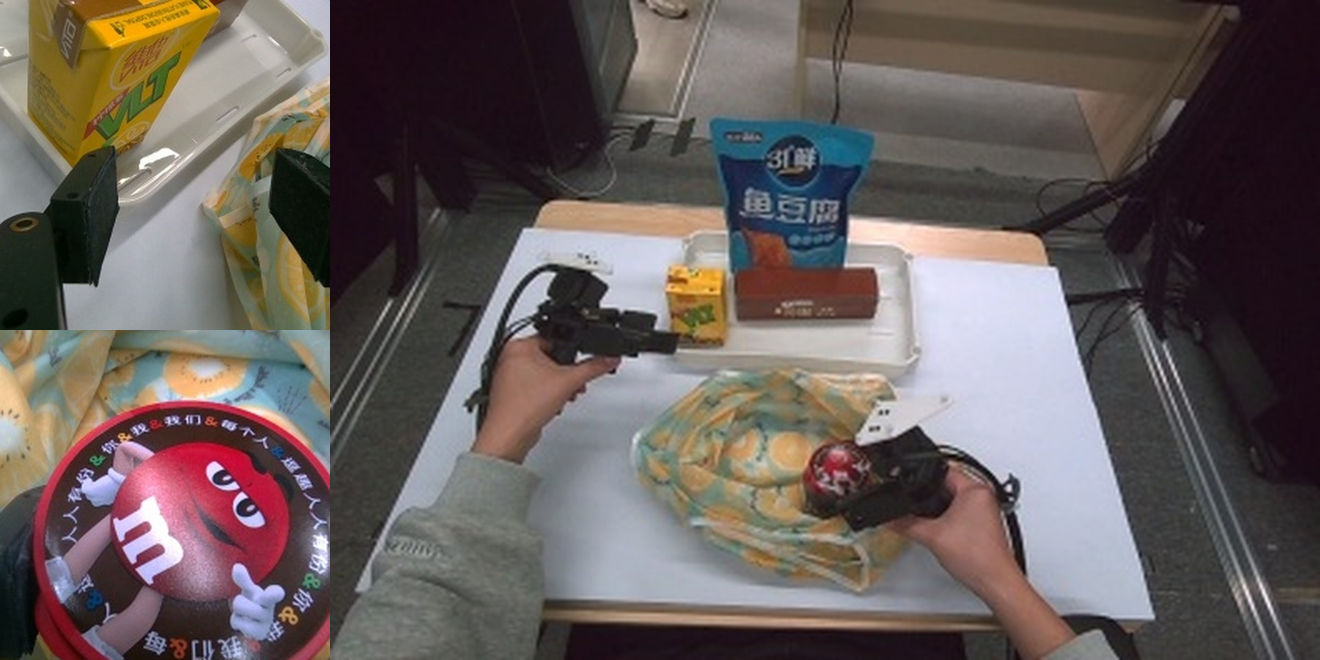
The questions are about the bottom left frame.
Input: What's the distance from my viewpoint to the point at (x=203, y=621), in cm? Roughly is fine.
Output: about 7 centimeters
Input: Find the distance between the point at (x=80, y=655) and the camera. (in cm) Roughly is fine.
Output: about 7 centimeters
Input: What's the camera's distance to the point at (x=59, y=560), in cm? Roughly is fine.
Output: about 7 centimeters
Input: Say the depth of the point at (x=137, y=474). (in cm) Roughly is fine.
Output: about 8 centimeters
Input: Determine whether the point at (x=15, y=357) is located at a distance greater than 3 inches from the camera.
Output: yes
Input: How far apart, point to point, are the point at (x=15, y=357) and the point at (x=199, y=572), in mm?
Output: about 144 millimeters
